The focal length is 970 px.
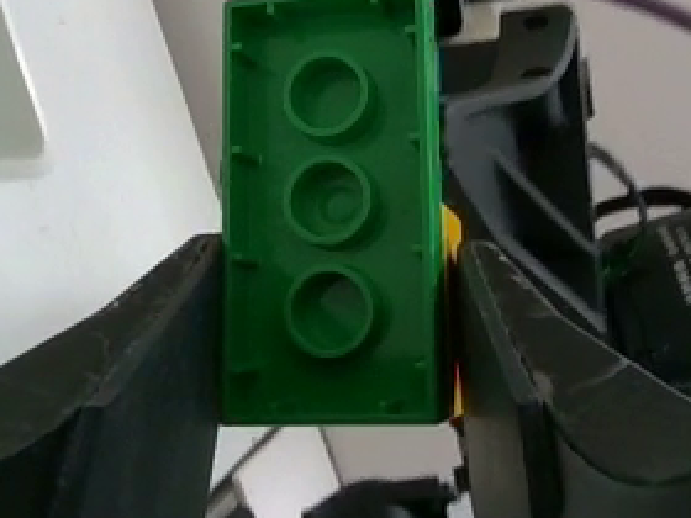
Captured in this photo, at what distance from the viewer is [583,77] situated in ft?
0.863

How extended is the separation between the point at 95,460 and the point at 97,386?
15 mm

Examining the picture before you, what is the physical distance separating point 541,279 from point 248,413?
89 millimetres

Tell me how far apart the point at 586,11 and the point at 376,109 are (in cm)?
64.8

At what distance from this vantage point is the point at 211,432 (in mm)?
126

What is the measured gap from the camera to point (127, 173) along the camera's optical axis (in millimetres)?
632

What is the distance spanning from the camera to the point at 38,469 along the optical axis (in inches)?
2.70

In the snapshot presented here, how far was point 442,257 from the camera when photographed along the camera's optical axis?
145mm

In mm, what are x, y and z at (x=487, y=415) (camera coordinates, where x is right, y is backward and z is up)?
(15, -101, -16)

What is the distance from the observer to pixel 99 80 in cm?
63.6

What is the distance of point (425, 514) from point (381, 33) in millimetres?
382

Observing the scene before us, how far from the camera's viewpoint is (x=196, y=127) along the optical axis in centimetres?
82.1

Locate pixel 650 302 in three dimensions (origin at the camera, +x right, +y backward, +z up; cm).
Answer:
(9.5, -29.9, -1.3)

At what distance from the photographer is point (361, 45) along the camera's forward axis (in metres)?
0.146

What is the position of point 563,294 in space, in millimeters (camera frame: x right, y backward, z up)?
(49, -214, -8)

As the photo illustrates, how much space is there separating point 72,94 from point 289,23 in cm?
47.4

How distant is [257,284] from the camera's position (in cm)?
14.6

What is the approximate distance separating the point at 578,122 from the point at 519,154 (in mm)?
22
